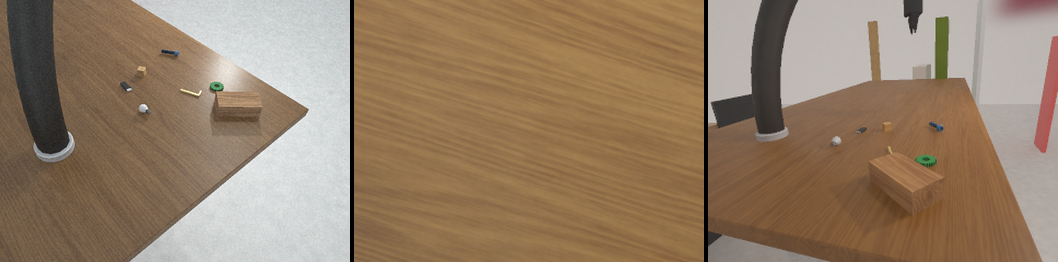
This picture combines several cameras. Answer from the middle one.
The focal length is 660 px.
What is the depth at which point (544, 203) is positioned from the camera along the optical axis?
1.417 ft

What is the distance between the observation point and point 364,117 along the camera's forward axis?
1.365 feet

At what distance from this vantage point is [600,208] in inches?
16.95

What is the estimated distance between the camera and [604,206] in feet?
1.409

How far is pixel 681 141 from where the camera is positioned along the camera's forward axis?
406 millimetres

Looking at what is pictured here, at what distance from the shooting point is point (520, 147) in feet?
1.367

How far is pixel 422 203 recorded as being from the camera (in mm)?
439

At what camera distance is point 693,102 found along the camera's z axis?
394 millimetres
